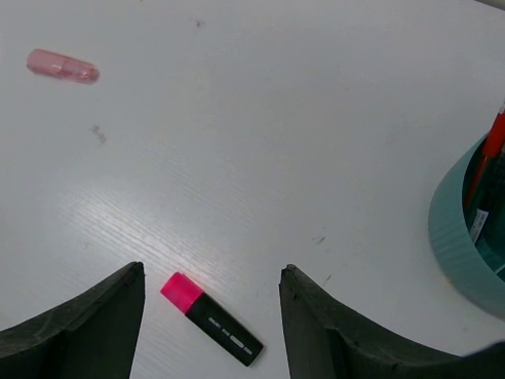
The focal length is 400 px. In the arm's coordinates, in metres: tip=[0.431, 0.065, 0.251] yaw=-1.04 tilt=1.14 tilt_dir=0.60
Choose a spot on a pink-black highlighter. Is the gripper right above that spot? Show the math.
Pink-black highlighter: pixel (209, 332)
Spot straight below the gripper: (257, 308)
Offset right in the image ~ -0.041 m
Offset up in the image ~ -0.021 m
Image right, in the arm's axes = (cos(yaw), sin(yaw)) = (cos(-1.04), sin(-1.04)) = (0.506, -0.862)
Image up, in the arm's axes = (-sin(yaw), cos(yaw)) = (0.862, 0.506)
Move = offset right * image right + offset up * image up = -0.041 * (0.506, -0.862) + (-0.021) * (0.862, 0.506) = (-0.039, 0.025) m
Goal = tip + move = (0.431, 0.065) + (-0.039, 0.025) = (0.392, 0.090) m
Distance to move = sqrt((-0.039)**2 + 0.025**2) = 0.046 m
Lined up (within 0.02 m)? 0.046 >= 0.02, so no
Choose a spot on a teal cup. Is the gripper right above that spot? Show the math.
Teal cup: pixel (464, 256)
Spot straight below the gripper: (257, 308)
Offset right in the image ~ 0.154 m
Offset up in the image ~ 0.031 m
Image right, in the arm's axes = (cos(yaw), sin(yaw)) = (cos(-1.04), sin(-1.04)) = (0.506, -0.862)
Image up, in the arm's axes = (-sin(yaw), cos(yaw)) = (0.862, 0.506)
Move = offset right * image right + offset up * image up = 0.154 * (0.506, -0.862) + 0.031 * (0.862, 0.506) = (0.105, -0.117) m
Goal = tip + move = (0.431, 0.065) + (0.105, -0.117) = (0.536, -0.052) m
Distance to move = sqrt(0.105**2 + (-0.117)**2) = 0.157 m
Lined up (within 0.02 m)? 0.157 >= 0.02, so no
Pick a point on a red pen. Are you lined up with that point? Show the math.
Red pen: pixel (500, 131)
Spot straight below the gripper: (257, 308)
Offset right in the image ~ 0.175 m
Offset up in the image ~ 0.111 m
Image right, in the arm's axes = (cos(yaw), sin(yaw)) = (cos(-1.04), sin(-1.04)) = (0.506, -0.862)
Image up, in the arm's axes = (-sin(yaw), cos(yaw)) = (0.862, 0.506)
Move = offset right * image right + offset up * image up = 0.175 * (0.506, -0.862) + 0.111 * (0.862, 0.506) = (0.184, -0.095) m
Goal = tip + move = (0.431, 0.065) + (0.184, -0.095) = (0.615, -0.030) m
Distance to move = sqrt(0.184**2 + (-0.095)**2) = 0.207 m
Lined up (within 0.02 m)? 0.207 >= 0.02, so no
